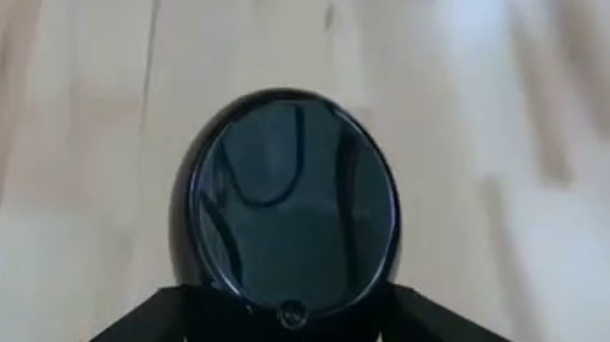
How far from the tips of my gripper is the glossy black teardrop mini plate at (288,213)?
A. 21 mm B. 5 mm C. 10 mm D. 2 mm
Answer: A
